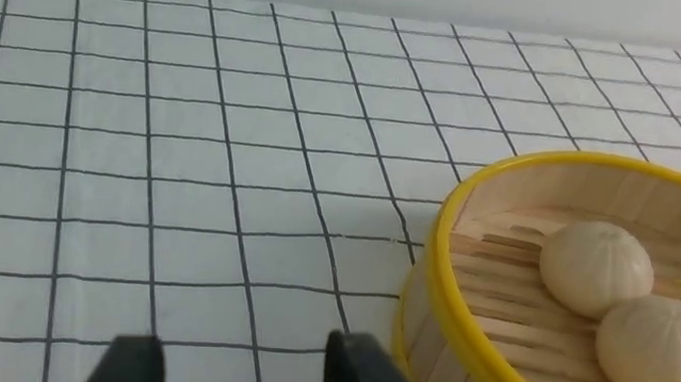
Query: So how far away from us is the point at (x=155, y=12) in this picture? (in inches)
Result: 25.5 inches
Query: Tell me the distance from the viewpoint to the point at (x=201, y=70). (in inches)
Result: 23.9 inches
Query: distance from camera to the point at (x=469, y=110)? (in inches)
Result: 25.7 inches
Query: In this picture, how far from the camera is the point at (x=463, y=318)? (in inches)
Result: 16.1 inches
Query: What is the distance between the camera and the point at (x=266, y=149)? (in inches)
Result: 22.2 inches
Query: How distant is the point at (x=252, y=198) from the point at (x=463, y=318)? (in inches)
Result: 6.3 inches
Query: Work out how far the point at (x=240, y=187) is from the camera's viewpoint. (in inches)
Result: 20.9 inches
